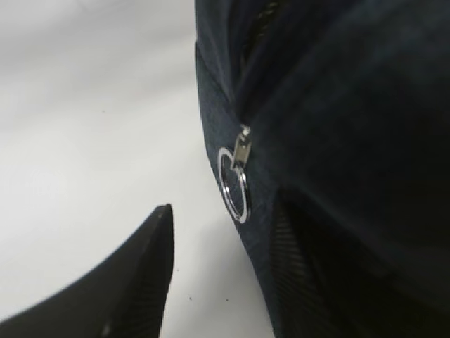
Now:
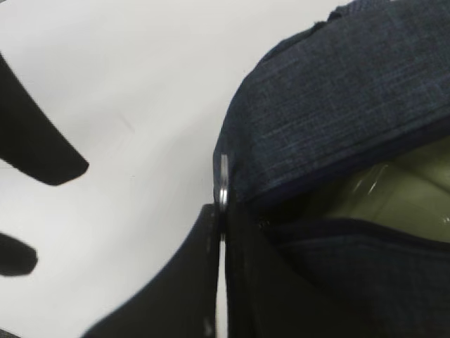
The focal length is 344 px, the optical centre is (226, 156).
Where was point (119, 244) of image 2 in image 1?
[57, 137]
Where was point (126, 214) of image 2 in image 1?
[69, 103]
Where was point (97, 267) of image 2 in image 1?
[23, 163]
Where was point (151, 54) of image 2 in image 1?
out of view
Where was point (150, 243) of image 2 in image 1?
[99, 137]
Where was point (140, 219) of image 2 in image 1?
[87, 110]
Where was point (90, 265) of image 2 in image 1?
[14, 159]
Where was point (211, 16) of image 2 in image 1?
out of view
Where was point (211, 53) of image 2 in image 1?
out of view
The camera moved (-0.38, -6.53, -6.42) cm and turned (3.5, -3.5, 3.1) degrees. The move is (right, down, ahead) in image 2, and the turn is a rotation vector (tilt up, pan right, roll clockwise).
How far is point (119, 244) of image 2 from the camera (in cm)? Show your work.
Match in image 1: (57, 137)
Lens distortion: small
Corrected for the turn = (57, 137) rotated by (-3.5, 3.5, -3.1) degrees = (82, 167)
Parallax in y = 167 - 244 = -77 px
Pixels from centre = 167 - 156 = 11 px
Depth = (focal length · move down - pixels from centre · move ahead) / parallax = (344 · (-6.53) - 11 · (-6.42)) / (-77) = (-2246.32 - (-70.62)) / (-77) = -2175.7 / (-77) = 28.3 cm
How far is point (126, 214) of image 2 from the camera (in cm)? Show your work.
Match in image 1: (69, 103)
Lens distortion: small
Corrected for the turn = (69, 103) rotated by (-3.5, 3.5, -3.1) degrees = (93, 133)
Parallax in y = 133 - 214 = -81 px
Pixels from centre = 133 - 156 = -23 px
Depth = (focal length · move down - pixels from centre · move ahead) / parallax = (344 · (-6.53) - (-23) · (-6.42)) / (-81) = (-2246.32 - 147.66) / (-81) = -2393.98 / (-81) = 29.6 cm
